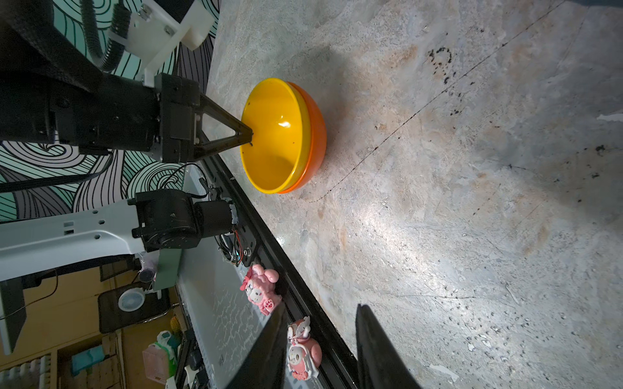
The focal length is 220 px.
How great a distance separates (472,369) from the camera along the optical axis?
0.174 meters

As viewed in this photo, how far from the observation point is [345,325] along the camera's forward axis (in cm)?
26.1

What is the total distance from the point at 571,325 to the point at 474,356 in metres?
0.067

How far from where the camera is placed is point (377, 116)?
21.9 centimetres

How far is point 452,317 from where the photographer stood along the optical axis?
18.3 cm

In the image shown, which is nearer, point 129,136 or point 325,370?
point 325,370

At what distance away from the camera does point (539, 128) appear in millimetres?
142

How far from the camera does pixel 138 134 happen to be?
0.180 m

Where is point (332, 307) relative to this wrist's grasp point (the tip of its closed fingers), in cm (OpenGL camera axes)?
(1.6, -8.5, -17.9)

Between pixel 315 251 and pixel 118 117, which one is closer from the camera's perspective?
pixel 118 117

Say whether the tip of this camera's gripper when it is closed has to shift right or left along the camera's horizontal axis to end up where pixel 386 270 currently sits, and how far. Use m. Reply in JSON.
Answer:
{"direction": "right", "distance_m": 0.068}

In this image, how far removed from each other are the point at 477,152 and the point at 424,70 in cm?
7.9

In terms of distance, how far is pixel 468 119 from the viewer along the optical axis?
0.168 metres

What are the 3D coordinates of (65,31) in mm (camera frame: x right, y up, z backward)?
(-449, 262, -384)

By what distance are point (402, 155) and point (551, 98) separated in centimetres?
9.9

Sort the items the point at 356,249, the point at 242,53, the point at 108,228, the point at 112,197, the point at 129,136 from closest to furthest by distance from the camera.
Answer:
1. the point at 129,136
2. the point at 356,249
3. the point at 108,228
4. the point at 242,53
5. the point at 112,197

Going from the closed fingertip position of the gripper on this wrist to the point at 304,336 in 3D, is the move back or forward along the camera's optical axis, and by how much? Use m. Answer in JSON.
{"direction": "back", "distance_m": 0.021}

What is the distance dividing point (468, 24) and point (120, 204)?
43.8 centimetres

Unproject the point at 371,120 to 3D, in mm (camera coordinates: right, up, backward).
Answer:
(52, 68, -224)

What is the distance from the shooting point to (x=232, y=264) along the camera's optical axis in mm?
452

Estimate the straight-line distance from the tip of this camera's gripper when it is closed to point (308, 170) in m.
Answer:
0.145

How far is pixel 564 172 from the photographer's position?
0.445ft

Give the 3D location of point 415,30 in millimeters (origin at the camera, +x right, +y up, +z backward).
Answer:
(83, 132, -191)

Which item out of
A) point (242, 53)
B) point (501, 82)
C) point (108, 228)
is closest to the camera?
point (501, 82)

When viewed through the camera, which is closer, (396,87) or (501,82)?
(501,82)

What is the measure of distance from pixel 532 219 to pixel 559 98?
74 millimetres

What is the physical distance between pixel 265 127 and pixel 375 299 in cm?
22.6
